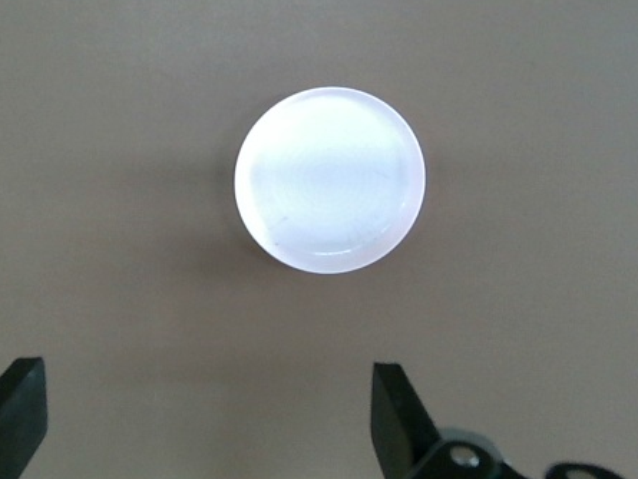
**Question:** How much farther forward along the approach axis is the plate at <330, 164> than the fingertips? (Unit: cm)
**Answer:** Moving straight along its axis, the tool tip reaches the level of the plate at <330, 164> after 39.6 cm.

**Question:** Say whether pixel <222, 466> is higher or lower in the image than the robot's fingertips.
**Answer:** In the image, pixel <222, 466> appears lower than the robot's fingertips.

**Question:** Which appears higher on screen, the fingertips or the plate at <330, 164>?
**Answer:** In the photo, the plate at <330, 164> appears higher than the fingertips.

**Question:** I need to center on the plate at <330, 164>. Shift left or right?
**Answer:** To line up with the plate at <330, 164>, the gripper must shift right.

